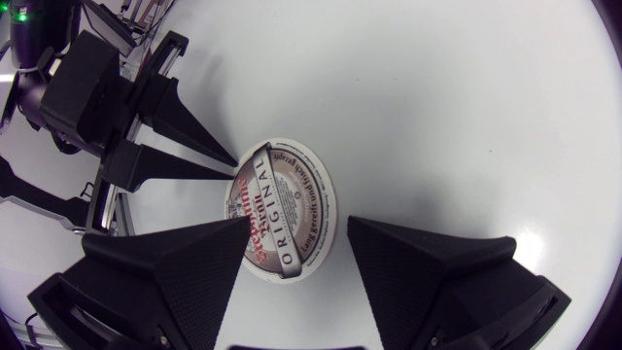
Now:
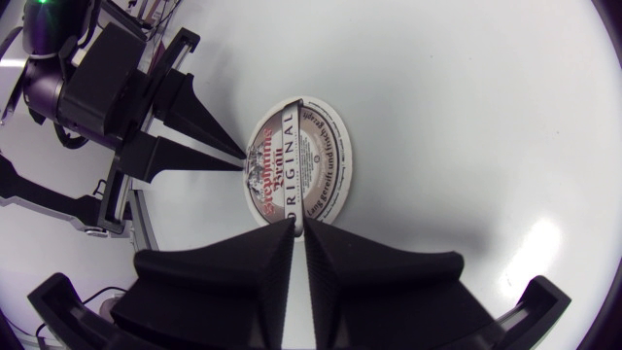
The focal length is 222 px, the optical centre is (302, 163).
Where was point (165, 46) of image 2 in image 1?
[152, 50]
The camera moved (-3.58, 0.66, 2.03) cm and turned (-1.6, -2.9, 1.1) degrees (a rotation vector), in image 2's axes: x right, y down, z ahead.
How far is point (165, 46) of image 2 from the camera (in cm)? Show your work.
Match in image 1: (152, 50)
Lens distortion: too large to triangulate
Depth ≈ 50.6 cm
